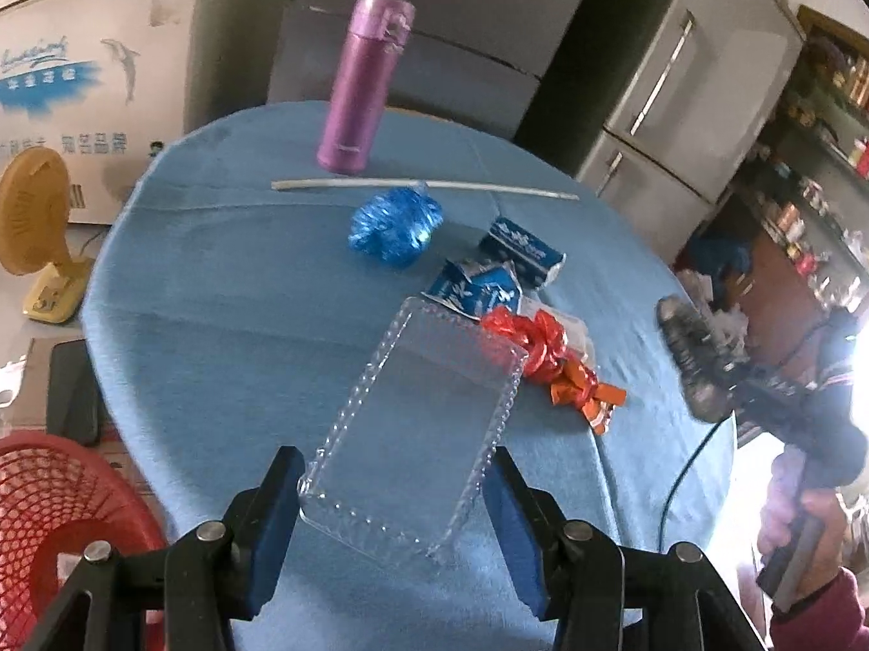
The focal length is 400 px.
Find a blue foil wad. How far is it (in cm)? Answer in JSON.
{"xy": [395, 226], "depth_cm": 31.9}
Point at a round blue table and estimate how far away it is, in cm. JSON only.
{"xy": [233, 323], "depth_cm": 27.1}
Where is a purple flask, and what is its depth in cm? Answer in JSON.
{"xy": [363, 86], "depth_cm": 36.3}
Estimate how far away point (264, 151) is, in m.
0.436
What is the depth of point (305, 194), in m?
0.396
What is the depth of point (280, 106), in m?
0.550
